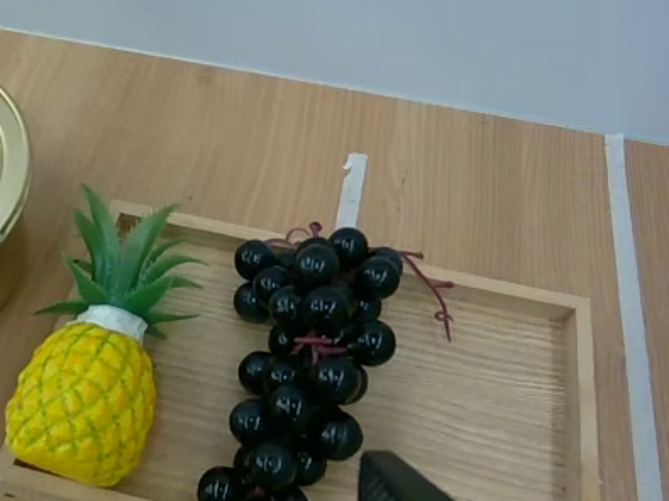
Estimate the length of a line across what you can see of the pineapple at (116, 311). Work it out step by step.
Physical span ≈ 12.6 cm
Edge pixels: (60, 475), (151, 214)
Apparent span = √((151 - 60)² + (475 - 214)²) = 276 px
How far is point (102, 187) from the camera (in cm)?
39.8
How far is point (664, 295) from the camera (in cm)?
36.9
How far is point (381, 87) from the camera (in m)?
0.442
